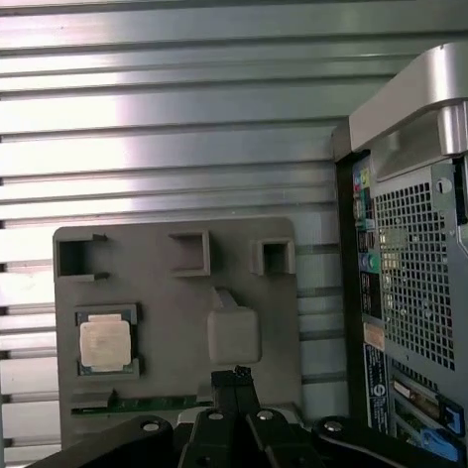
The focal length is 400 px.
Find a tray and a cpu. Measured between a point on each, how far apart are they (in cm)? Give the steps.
Tray: at (152, 254), depth: about 35.6 cm
Cpu: at (106, 341), depth: about 33.8 cm
Difference across the image: about 8.3 cm
Depth difference = 35.6 - 33.8 = 1.8 cm
Distance = sqrt(difference across the image^2 + depth difference^2) = sqrt(8.3^2 + 1.8^2) = 8.5 cm
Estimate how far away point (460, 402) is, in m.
0.217
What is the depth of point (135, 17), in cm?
36.9
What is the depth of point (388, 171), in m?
0.290
